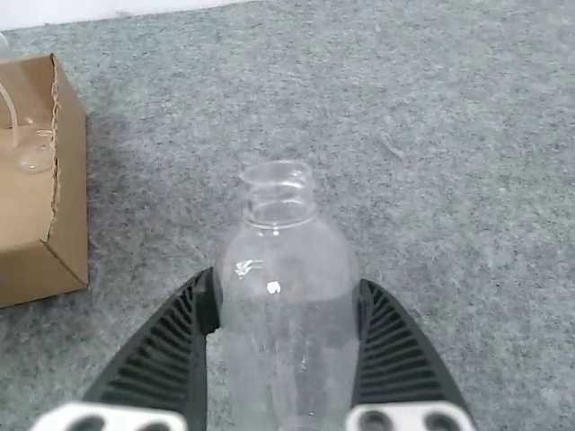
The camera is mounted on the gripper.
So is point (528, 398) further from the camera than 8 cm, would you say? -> Yes.
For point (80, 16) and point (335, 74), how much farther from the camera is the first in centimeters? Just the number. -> 5.6
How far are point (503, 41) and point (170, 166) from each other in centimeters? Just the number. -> 30.0
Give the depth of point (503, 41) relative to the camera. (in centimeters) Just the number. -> 35.2
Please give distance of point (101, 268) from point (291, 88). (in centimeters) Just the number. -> 19.2
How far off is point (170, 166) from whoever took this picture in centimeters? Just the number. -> 28.4
